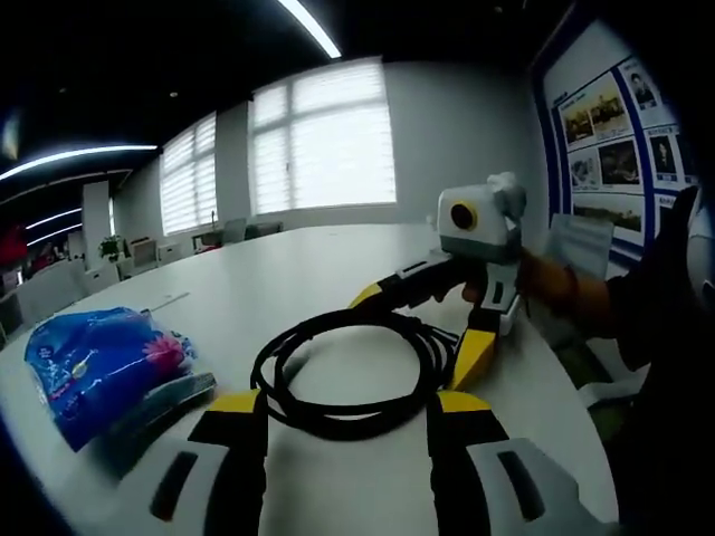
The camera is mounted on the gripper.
1. How far is the white table located at (279,274) from me, looking through this camera? (Unit: m) Digits only.
0.483
2. Compute the depth of the spot at pixel (253,298) in camera coordinates. (Unit: m) Digits only.
0.354
3. Compared with the spot at pixel (494,340), is the spot at pixel (182,266) closer to the camera? Return a boolean.
false
4. Estimate the distance between the camera and the spot at pixel (320,217). (Unit: m) Digits only.
2.431
5. Camera-to-spot at pixel (416,323) range? (Unit: m) Digits only.
0.202
6. Depth-wise, which is further back, the spot at pixel (384,462) or the spot at pixel (295,233)?
spot at pixel (295,233)
7. How far is the white table located at (279,274) to the spot at pixel (416,323)? (Unit: m) Digits only.
0.354
